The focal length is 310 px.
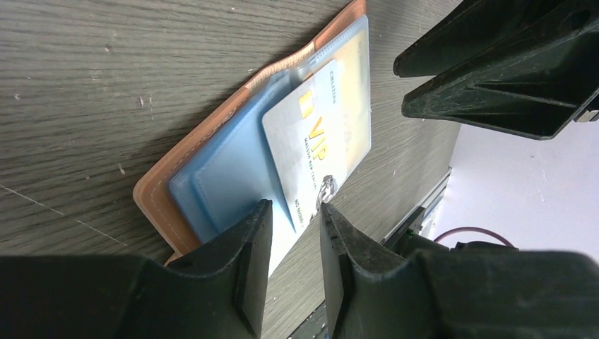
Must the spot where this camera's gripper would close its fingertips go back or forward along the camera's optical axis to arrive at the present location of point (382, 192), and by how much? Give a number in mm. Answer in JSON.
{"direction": "forward", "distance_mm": 170}

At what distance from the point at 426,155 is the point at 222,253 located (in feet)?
1.34

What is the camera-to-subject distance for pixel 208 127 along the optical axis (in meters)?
0.11

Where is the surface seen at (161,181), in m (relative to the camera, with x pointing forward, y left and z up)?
(0.097, 0.044, -0.003)

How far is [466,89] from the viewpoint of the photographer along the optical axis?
160 mm

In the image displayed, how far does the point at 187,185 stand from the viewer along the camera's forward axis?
10.2 cm

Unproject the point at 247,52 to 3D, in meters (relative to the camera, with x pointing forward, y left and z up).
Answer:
(0.120, 0.020, 0.047)

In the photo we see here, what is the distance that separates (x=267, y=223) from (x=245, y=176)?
0.02 metres

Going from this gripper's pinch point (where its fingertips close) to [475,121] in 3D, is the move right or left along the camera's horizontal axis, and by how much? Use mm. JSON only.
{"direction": "right", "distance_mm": 103}

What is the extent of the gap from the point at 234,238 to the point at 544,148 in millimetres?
657

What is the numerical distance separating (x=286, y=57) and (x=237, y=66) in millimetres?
26

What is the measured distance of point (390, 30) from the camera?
0.21 metres

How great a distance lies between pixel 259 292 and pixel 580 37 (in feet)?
0.55

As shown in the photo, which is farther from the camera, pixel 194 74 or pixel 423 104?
pixel 423 104

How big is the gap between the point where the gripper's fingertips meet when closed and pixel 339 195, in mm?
92

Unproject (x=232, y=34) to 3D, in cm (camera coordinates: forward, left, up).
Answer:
(11.1, 2.5, 5.0)

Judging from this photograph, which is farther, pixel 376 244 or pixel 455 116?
pixel 455 116

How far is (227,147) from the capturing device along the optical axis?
4.40 inches

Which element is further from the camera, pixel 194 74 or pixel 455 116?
pixel 455 116

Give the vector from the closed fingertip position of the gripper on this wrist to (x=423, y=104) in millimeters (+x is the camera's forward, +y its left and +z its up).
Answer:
(21, -72, 56)

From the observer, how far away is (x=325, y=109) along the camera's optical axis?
156 millimetres

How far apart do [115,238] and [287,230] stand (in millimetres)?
86

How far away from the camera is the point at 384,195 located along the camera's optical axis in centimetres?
32.8

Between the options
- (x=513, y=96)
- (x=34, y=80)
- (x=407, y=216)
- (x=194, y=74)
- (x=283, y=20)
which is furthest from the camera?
(x=407, y=216)

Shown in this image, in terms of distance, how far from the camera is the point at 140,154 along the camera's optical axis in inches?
3.87

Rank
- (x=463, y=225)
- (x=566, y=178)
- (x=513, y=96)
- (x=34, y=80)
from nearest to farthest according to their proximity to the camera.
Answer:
(x=34, y=80), (x=513, y=96), (x=566, y=178), (x=463, y=225)

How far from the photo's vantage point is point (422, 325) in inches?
1.33
